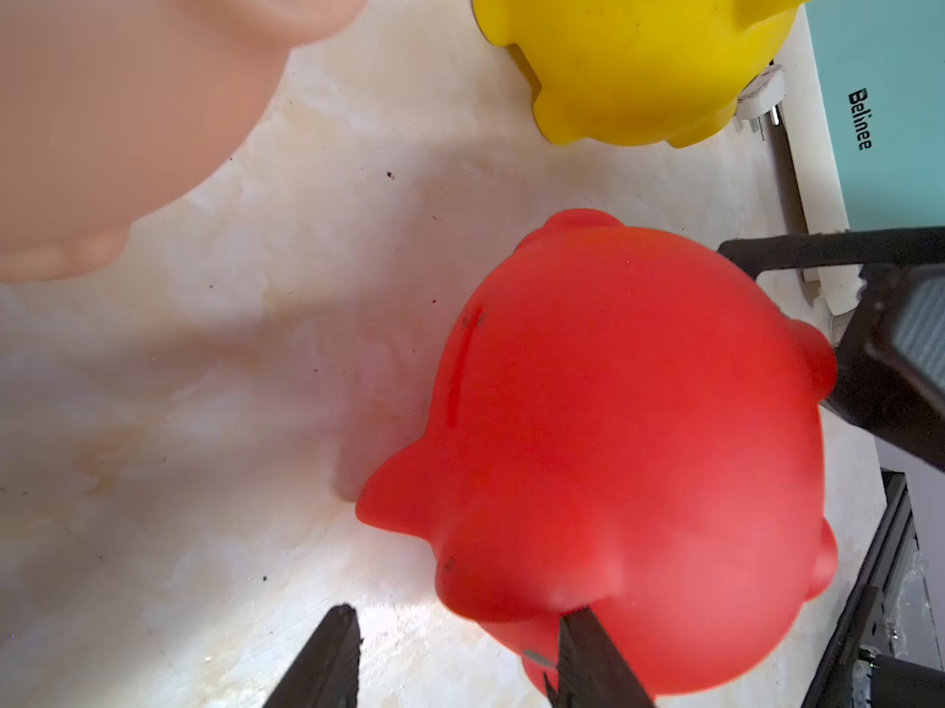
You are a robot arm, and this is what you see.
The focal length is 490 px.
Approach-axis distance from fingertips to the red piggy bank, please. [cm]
around 1.3 centimeters

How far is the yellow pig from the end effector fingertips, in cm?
around 18.6 centimeters

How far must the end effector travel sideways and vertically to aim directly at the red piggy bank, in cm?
3.1 centimeters right and 2.5 centimeters up

